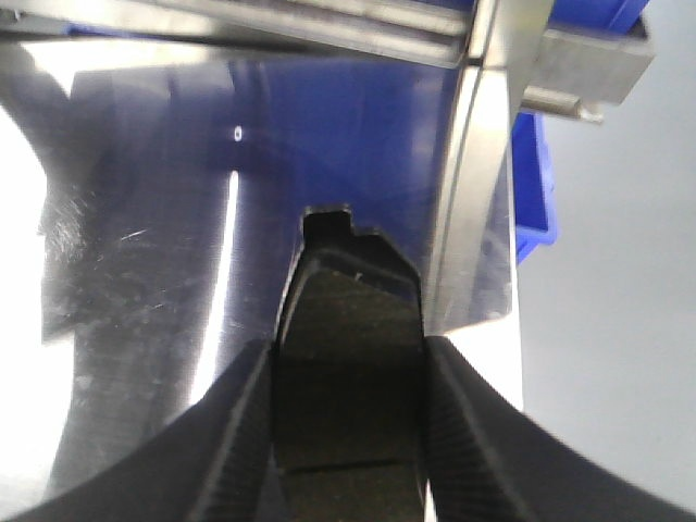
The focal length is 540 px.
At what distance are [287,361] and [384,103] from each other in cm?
41.8

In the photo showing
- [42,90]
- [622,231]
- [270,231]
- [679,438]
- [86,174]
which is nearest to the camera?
[270,231]

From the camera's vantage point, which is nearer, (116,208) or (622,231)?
(116,208)

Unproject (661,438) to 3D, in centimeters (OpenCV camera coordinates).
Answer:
(67.1, 41.6, 114.9)

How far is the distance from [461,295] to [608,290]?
1103 mm

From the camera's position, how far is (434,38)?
55.9 cm

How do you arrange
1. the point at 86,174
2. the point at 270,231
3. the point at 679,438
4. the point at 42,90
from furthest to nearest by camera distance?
the point at 679,438 → the point at 42,90 → the point at 86,174 → the point at 270,231

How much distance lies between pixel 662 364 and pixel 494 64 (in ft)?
3.35

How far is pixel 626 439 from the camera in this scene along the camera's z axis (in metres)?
1.15

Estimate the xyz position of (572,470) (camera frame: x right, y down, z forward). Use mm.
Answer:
(29, 29, 69)

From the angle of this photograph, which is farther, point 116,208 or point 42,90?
point 42,90

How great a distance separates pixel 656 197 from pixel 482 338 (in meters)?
1.36

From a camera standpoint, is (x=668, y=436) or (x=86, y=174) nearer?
(x=86, y=174)

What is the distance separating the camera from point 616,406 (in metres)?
1.18

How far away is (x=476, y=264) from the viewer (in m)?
0.39

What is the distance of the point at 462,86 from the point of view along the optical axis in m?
0.51

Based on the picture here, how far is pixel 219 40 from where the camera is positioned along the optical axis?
55.7 cm

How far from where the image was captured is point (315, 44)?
21.82 inches

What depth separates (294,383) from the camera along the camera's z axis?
116 mm

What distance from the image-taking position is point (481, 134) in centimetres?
47.2

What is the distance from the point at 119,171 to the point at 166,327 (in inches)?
6.22

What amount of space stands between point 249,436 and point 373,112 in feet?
1.42

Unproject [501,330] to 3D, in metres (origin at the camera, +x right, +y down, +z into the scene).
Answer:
(0.105, 0.058, 0.362)
